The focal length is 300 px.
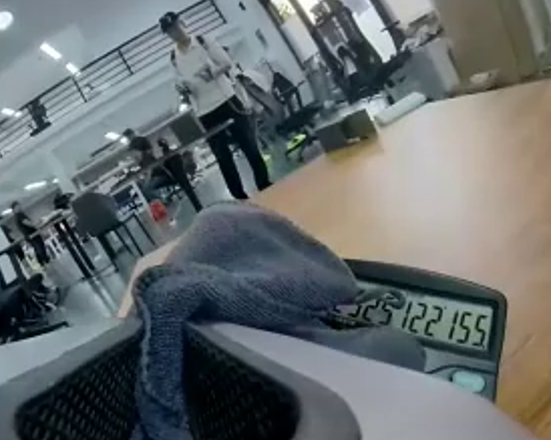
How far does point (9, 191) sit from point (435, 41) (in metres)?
7.774

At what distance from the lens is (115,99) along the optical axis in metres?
5.260

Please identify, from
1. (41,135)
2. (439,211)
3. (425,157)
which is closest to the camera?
(439,211)

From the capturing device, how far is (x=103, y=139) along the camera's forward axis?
5492 millimetres

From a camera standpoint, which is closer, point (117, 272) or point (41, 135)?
point (117, 272)

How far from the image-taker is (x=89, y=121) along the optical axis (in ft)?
17.058

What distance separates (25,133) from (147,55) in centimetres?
332.0

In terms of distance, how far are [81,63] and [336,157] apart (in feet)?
22.038

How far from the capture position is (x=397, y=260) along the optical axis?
0.364 meters

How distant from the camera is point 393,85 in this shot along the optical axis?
101.30 inches

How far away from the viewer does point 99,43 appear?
5125mm

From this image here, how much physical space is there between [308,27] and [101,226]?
4.336 meters

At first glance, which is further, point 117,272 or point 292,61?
point 292,61

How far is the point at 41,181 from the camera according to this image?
208.18 inches

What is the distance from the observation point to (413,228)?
40.4 cm

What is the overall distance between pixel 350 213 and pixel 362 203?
3.1cm

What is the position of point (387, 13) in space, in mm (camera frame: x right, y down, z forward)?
(1448, -2288, 3166)

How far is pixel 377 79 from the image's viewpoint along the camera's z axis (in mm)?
2392

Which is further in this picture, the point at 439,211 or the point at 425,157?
the point at 425,157

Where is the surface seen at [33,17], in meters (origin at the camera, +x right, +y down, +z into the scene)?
(-4.442, -3.971, 3.764)

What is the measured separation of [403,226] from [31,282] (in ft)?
6.845

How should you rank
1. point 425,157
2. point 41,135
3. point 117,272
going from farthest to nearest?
point 41,135
point 117,272
point 425,157

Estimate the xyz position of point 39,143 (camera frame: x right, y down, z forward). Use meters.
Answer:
(-4.835, -1.527, 4.873)
